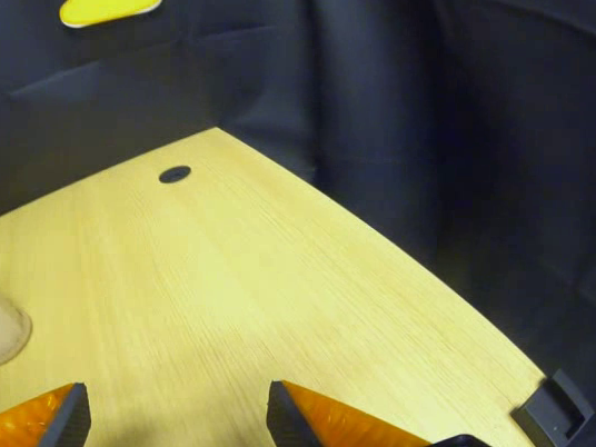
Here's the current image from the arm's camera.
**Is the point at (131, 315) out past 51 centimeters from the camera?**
No.

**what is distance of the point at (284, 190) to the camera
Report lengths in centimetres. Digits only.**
44.1

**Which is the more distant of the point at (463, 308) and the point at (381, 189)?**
point at (381, 189)

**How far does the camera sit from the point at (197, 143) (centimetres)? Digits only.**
59.5

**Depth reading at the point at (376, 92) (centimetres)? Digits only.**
54.2

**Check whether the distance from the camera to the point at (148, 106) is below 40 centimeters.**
No.

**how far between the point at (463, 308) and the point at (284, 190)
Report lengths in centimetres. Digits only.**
26.1

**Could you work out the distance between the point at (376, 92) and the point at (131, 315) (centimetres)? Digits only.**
50.6

